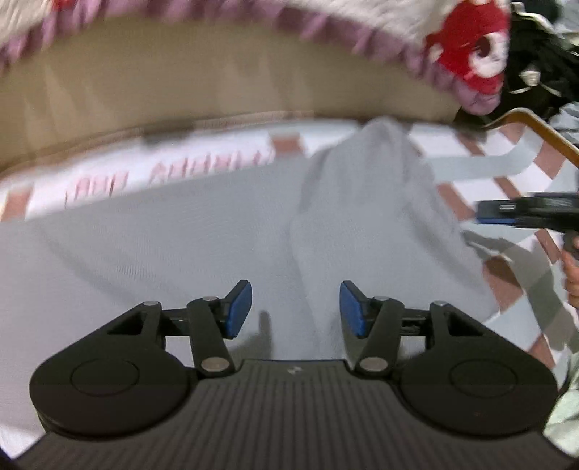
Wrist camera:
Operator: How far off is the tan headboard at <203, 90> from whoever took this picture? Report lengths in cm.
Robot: About 34.2 cm from the camera.
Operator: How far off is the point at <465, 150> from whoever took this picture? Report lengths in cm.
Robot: About 41.1 cm from the camera.
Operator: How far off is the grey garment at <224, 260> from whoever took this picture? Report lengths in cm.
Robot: About 21.3 cm from the camera.
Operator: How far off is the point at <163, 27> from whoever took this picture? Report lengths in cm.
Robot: About 24.8 cm from the camera.
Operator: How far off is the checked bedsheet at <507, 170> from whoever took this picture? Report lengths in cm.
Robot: About 40.8 cm from the camera.
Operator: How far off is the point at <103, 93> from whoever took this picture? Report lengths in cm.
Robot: About 28.9 cm from the camera.
